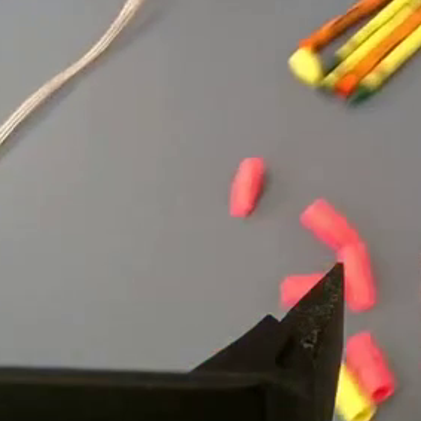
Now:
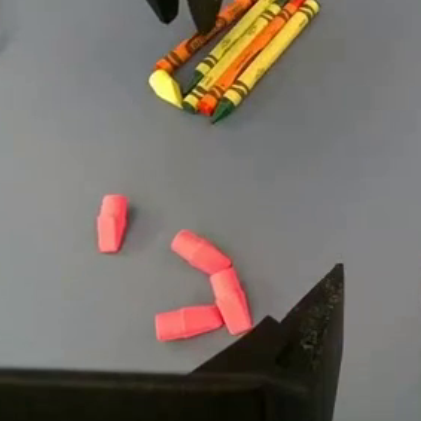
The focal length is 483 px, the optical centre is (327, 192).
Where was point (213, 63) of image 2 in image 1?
[355, 47]
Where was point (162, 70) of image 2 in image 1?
[306, 49]
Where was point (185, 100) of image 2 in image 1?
[324, 80]
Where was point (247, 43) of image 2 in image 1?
[390, 31]
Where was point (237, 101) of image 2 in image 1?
[375, 86]
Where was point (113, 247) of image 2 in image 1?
[245, 211]
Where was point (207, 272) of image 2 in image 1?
[337, 245]
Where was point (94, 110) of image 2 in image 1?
[236, 83]
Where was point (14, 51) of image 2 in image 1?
[168, 23]
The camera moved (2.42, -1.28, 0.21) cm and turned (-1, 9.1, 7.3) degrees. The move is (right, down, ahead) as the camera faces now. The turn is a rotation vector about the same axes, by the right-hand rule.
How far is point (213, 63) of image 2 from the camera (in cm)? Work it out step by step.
Same point in image 1: (355, 47)
Lens distortion: small
Corrected for the turn = (355, 47) rotated by (1, -9.1, -7.3) degrees = (259, 39)
Shift in x = 259 − 213 = 46 px
Pixels from centre = 259 − 327 = -68 px
Depth = (focal length × move right − pixels from centre × move ahead) ÷ shift = (483 × 2.42 − (-68) × 0.21) ÷ 46 = (1168.86 − (-14.28)) ÷ 46 = 1183.14 ÷ 46 = 25.7 cm
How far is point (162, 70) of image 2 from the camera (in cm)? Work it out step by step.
Same point in image 1: (306, 49)
Lens distortion: small
Corrected for the turn = (306, 49) rotated by (1, -9.1, -7.3) degrees = (209, 45)
Shift in x = 209 − 162 = 47 px
Pixels from centre = 209 − 327 = -118 px
Depth = (focal length × move right − pixels from centre × move ahead) ÷ shift = (483 × 2.42 − (-118) × 0.21) ÷ 47 = (1168.86 − (-24.78)) ÷ 47 = 1193.64 ÷ 47 = 25.4 cm
